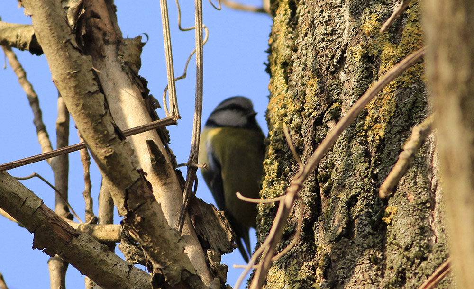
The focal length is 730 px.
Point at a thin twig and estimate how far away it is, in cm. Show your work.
Position in the image: (60, 162)
Edge pixels: (59, 94), (60, 283)
Apparent span = √((60 − 59)² + (283 − 94)²) = 189 px
Actual span ≈ 14.2 cm
Distance from the camera = focal length × actual span ÷ apparent span = 730 × 14.2 ÷ 189 = 54.8 cm
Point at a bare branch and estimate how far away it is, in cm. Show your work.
Position in the image: (86, 183)
Edge pixels: (79, 134), (89, 222)
Apparent span = √((89 − 79)² + (222 − 134)²) = 89 px
Actual span ≈ 6.5 cm
Distance from the camera = focal length × actual span ÷ apparent span = 730 × 6.5 ÷ 89 = 53.3 cm
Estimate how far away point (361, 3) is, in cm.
43.9
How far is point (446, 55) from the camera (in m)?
0.273
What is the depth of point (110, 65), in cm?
46.9
